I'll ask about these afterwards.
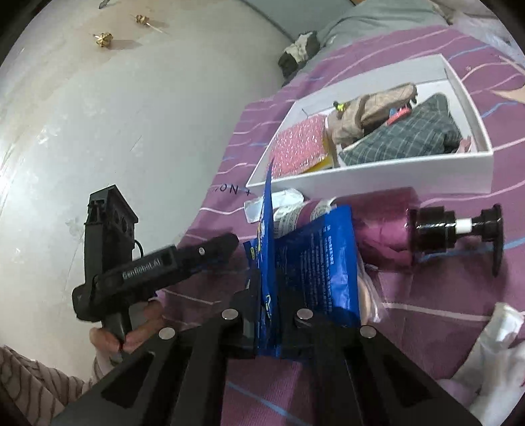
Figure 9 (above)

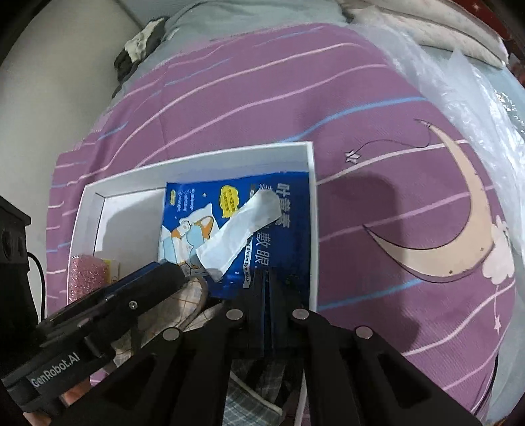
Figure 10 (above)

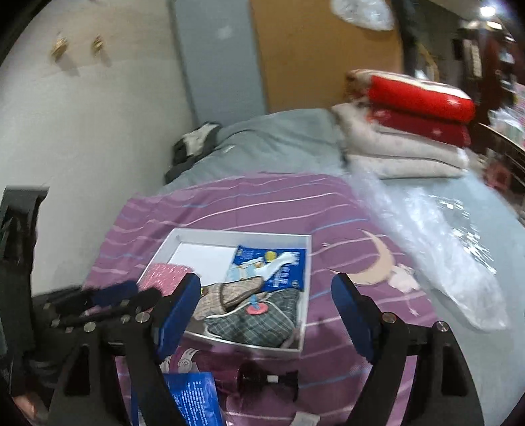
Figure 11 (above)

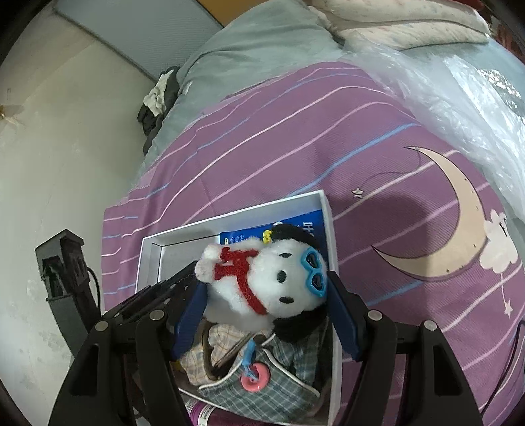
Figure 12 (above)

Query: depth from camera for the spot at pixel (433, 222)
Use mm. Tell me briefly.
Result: I'd estimate 115mm.
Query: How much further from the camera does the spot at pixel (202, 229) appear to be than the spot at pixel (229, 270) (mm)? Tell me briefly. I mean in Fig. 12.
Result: Roughly 129mm farther from the camera.
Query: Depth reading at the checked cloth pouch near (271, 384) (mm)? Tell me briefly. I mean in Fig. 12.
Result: Roughly 106mm from the viewpoint.
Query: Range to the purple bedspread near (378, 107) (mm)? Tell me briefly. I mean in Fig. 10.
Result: Roughly 120mm.
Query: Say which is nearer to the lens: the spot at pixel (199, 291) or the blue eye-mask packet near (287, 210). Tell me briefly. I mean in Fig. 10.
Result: the spot at pixel (199, 291)
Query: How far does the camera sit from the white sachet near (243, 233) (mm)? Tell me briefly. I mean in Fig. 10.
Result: It's about 137mm away.
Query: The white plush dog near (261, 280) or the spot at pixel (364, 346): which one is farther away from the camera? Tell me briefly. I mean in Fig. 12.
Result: The white plush dog near (261, 280) is further away.
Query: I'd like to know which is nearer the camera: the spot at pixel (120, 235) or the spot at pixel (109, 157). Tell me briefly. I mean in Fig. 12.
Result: The spot at pixel (120, 235), it seems.
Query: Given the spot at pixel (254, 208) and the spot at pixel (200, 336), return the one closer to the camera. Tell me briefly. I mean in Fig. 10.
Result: The spot at pixel (200, 336) is closer.
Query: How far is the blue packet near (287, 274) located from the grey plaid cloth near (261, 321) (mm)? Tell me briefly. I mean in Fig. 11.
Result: It comes to 104mm.
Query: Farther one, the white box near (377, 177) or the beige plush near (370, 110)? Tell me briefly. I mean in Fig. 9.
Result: My answer is the beige plush.
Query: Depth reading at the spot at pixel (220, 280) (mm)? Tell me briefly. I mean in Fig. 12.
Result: Somewhere near 100mm.
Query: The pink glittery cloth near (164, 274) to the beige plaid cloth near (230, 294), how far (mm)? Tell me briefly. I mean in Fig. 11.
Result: It's about 126mm.
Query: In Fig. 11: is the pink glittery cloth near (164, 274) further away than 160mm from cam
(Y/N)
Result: Y.
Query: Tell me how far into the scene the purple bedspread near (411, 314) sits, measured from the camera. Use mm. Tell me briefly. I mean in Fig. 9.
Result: Its depth is about 83mm.
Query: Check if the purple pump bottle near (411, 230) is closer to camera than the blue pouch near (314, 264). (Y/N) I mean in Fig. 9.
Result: Y.
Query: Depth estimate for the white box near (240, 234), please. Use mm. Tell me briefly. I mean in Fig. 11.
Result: 354mm or so.
